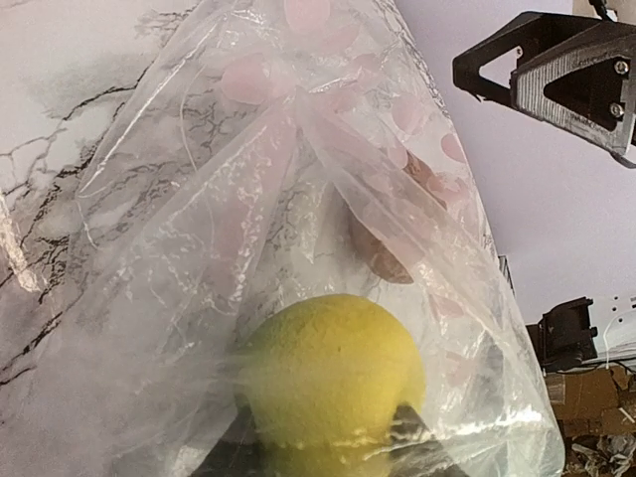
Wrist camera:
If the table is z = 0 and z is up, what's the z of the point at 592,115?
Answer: approx. 0.141 m
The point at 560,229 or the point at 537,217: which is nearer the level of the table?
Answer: the point at 537,217
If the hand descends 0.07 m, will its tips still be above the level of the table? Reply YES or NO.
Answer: NO
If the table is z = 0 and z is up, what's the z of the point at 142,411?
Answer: approx. 0.000 m
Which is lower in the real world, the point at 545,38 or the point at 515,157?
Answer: the point at 515,157
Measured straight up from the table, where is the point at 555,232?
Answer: approx. 0.078 m
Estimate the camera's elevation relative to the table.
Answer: approx. 0.116 m
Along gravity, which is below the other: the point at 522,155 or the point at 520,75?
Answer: the point at 522,155
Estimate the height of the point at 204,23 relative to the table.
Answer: approx. 0.000 m
